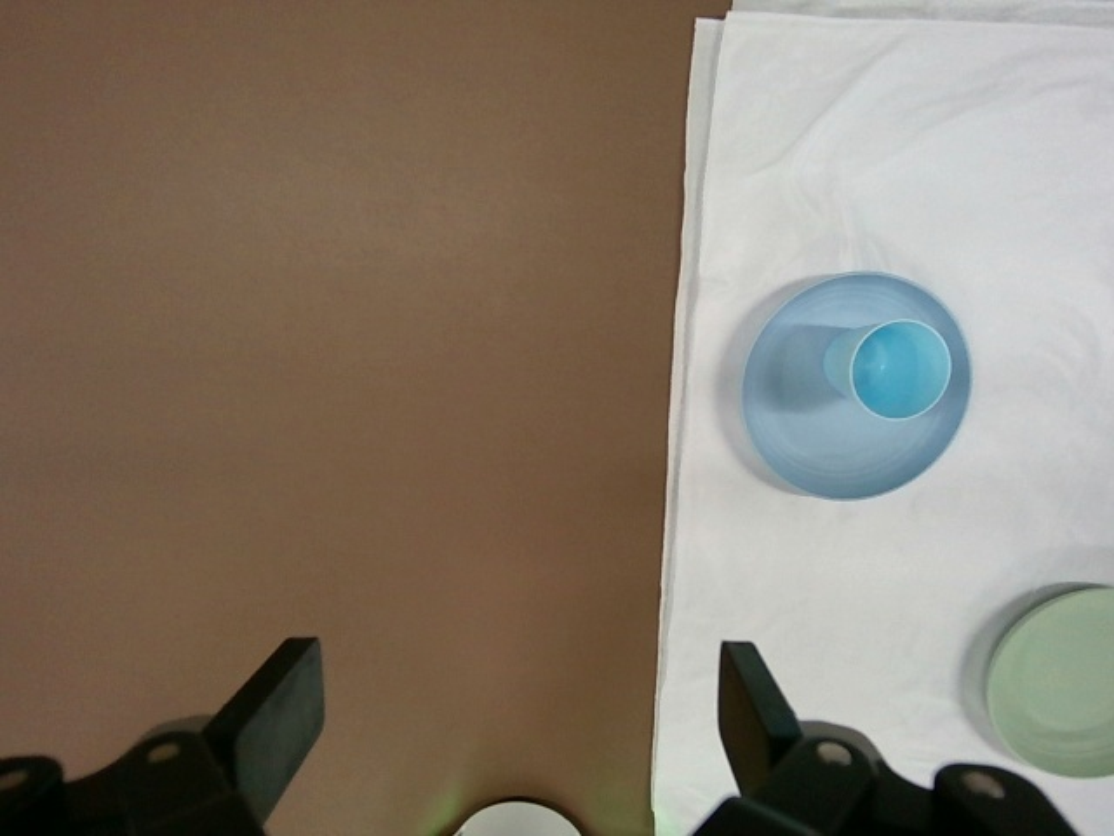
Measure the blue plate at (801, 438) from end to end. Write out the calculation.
True span ≈ 21.4 cm
Edge pixels: (721, 385), (970, 385)
Span in the image = 970 − 721 = 249 px
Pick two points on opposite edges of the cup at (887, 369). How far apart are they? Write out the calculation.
True span ≈ 7.6 cm
Edge pixels: (887, 321), (887, 417)
Span in the image = 417 − 321 = 96 px
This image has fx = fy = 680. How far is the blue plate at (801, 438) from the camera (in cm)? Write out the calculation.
Depth = focal length × true span ÷ span in the image = 680 × 21.4 ÷ 249 = 58.4 cm
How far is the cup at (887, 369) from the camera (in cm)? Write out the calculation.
Depth = focal length × true span ÷ span in the image = 680 × 7.6 ÷ 96 = 53.8 cm
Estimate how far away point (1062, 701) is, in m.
0.65
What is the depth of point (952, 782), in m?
0.10
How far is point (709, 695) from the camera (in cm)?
65.2
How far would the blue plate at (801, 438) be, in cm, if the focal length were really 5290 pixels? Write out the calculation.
Depth = focal length × true span ÷ span in the image = 5290 × 21.4 ÷ 249 = 454.6 cm
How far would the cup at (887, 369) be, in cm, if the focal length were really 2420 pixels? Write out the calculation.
Depth = focal length × true span ÷ span in the image = 2420 × 7.6 ÷ 96 = 191.6 cm
